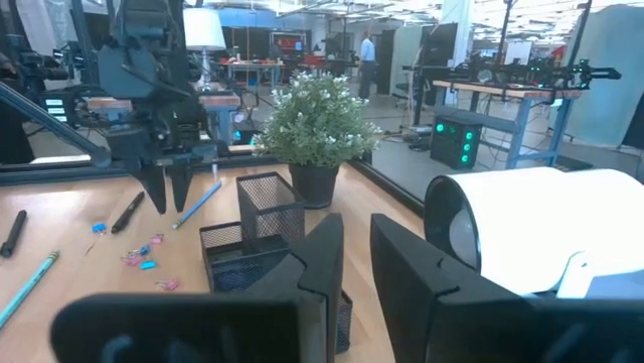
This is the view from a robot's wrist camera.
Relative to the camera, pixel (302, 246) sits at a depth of 8.0 centimeters.
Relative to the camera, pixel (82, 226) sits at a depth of 47.7 centimeters.
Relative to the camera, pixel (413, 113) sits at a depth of 393.1 centimeters.
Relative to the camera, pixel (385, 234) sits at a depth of 8.8 centimeters.
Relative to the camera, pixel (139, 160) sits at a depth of 41.7 centimeters.
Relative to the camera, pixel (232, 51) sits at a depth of 411.7 centimeters.
